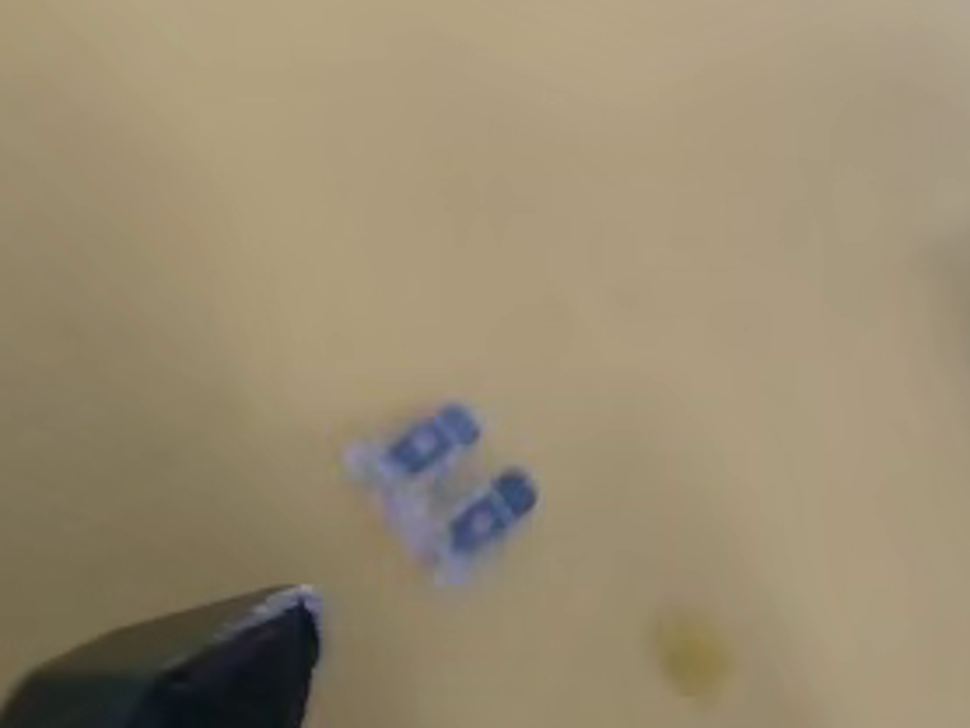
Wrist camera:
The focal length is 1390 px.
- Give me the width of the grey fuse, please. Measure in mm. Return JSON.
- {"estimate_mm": 15}
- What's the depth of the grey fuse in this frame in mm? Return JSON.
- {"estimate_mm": 143}
